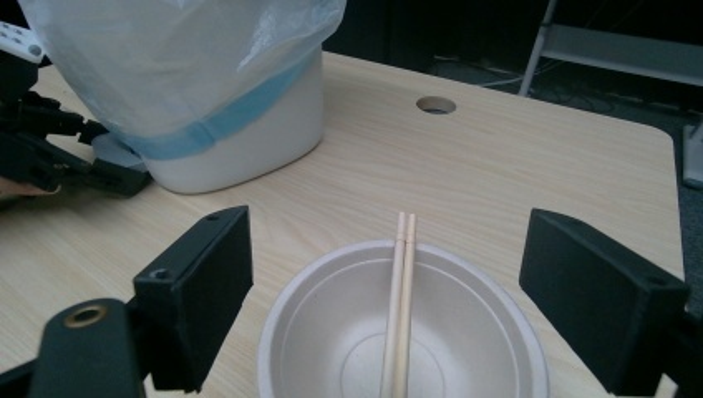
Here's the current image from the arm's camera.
Between the pale bowl located at (465, 349) and point (486, 68), the object deeper in the scene is point (486, 68).
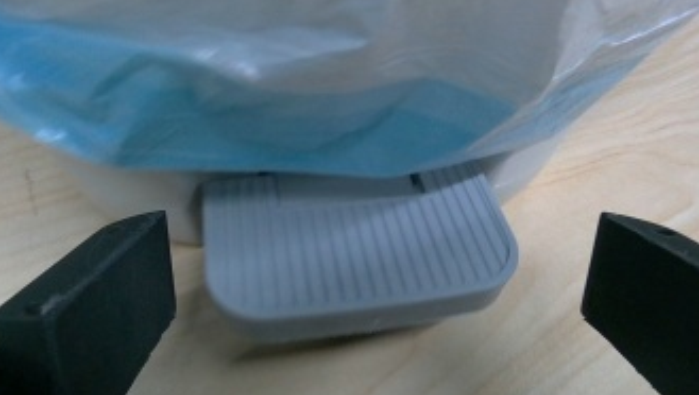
Between point (279, 374) and point (523, 272), the object deeper in the scene is point (523, 272).
